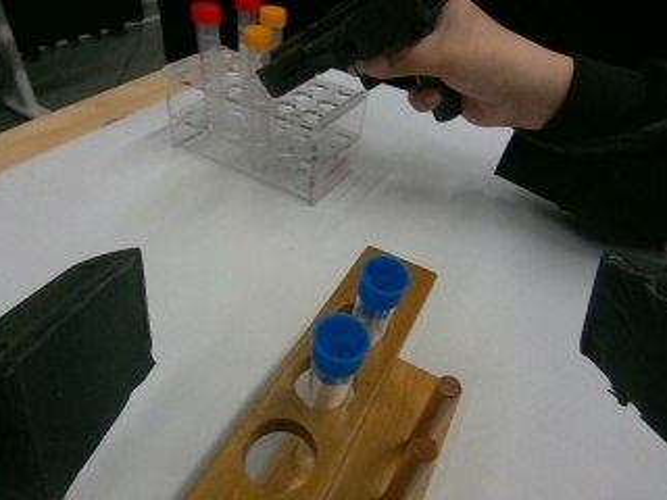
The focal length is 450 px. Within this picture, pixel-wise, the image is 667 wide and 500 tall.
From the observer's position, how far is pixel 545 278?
338 millimetres

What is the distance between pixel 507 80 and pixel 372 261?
21.2cm

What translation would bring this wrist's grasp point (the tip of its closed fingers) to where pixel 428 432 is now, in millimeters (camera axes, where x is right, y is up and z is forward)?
(33, -69, 76)

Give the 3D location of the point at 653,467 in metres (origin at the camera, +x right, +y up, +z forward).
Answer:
(0.166, -0.113, 0.237)

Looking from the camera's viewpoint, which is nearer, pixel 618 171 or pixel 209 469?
pixel 209 469

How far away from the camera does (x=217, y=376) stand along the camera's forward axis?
25.1cm

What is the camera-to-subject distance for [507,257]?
351 mm

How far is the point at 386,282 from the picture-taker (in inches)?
5.93

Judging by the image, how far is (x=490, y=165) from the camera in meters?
0.451

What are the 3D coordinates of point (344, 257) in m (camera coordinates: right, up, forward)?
(0.008, -0.005, 0.333)

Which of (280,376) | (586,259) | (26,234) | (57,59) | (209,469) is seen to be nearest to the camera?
(209,469)

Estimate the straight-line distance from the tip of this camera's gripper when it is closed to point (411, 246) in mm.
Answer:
242

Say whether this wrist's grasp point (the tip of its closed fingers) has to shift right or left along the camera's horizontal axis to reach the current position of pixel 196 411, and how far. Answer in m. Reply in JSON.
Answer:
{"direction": "left", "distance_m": 0.079}

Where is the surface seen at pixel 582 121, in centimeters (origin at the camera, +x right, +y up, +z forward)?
(17.1, 8.8, 31.3)

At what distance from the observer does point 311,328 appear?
6.90 inches

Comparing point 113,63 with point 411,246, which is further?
point 113,63

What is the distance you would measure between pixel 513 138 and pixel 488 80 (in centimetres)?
8.0

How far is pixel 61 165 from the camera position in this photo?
0.383m

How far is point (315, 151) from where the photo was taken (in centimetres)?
34.2

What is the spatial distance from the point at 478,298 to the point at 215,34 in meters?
0.277

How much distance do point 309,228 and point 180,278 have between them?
0.105m

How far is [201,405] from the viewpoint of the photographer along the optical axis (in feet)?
0.780

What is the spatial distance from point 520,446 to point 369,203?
217 millimetres

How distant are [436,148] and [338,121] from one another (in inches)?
5.41

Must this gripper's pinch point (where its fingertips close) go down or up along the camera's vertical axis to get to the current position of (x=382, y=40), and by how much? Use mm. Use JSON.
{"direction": "up", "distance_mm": 139}

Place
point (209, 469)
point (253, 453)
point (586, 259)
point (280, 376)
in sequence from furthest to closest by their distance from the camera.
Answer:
point (586, 259)
point (253, 453)
point (280, 376)
point (209, 469)

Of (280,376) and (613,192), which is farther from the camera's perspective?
(613,192)
